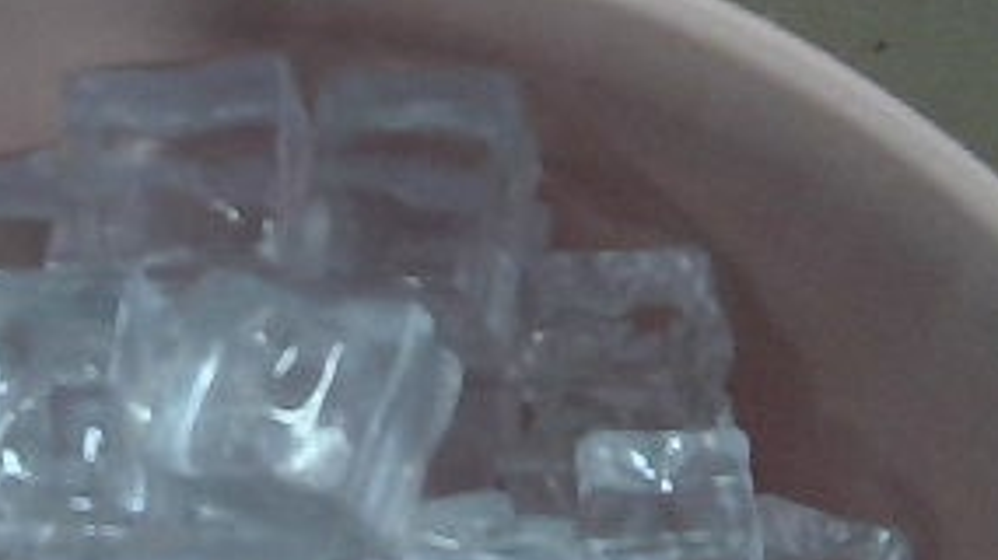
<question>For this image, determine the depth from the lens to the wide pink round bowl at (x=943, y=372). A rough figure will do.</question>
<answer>The camera is 15 centimeters from the wide pink round bowl at (x=943, y=372).</answer>
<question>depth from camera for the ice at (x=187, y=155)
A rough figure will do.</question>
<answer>16 centimeters from the camera.</answer>
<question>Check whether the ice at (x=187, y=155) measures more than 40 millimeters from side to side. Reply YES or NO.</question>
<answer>NO</answer>
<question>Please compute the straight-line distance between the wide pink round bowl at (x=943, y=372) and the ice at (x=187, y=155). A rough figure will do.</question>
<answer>About 7 centimeters apart.</answer>
